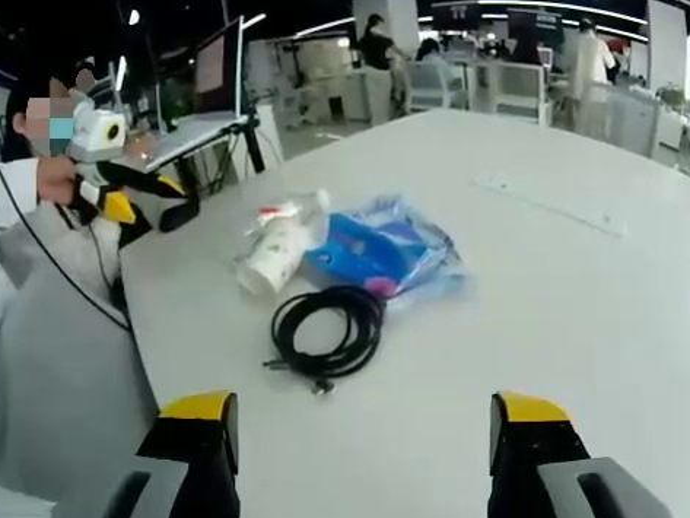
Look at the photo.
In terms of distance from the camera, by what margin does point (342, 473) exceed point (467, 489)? roughly 2.9 cm
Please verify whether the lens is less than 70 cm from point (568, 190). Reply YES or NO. YES
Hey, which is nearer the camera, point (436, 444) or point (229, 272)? point (436, 444)
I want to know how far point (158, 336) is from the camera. roughly 32.6 cm
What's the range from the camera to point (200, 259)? roughly 45.0 cm
